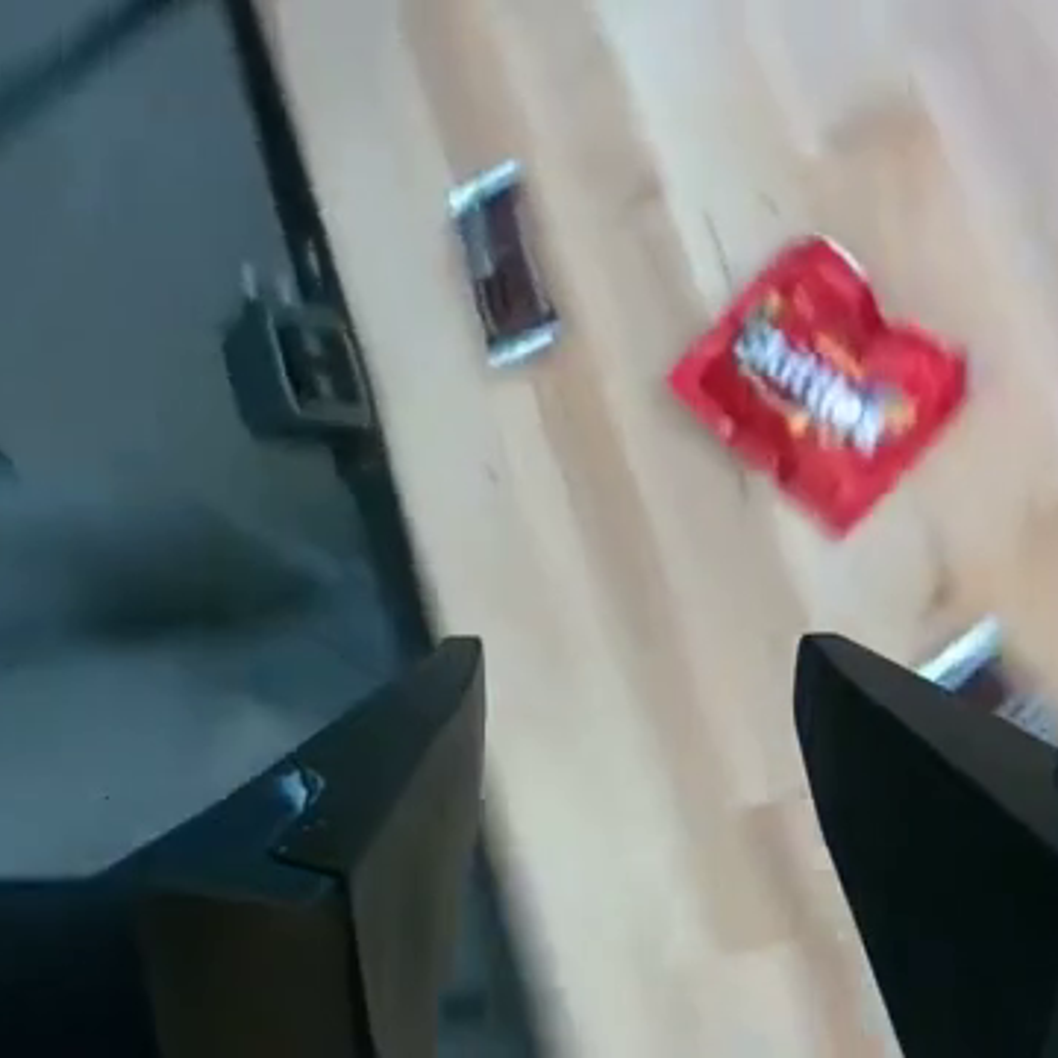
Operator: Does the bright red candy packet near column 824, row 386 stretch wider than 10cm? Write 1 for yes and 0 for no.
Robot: 0
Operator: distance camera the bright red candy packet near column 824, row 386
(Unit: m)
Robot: The depth is 0.311m.
